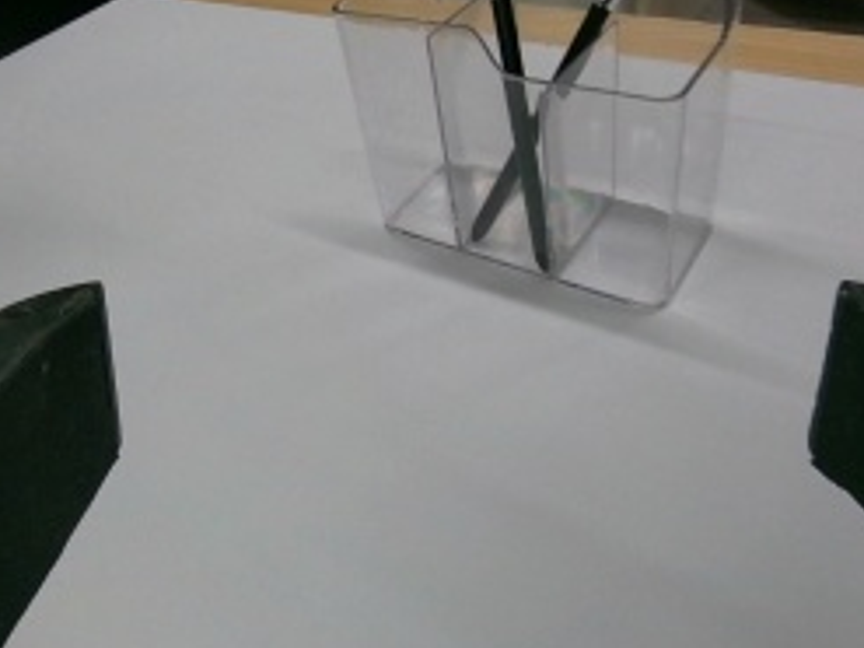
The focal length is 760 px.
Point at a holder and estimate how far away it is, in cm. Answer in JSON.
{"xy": [627, 113], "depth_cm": 22.5}
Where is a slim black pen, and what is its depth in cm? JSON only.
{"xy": [561, 78], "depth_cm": 25.4}
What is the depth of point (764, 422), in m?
0.23
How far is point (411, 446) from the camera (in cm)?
24.5
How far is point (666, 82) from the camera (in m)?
0.27
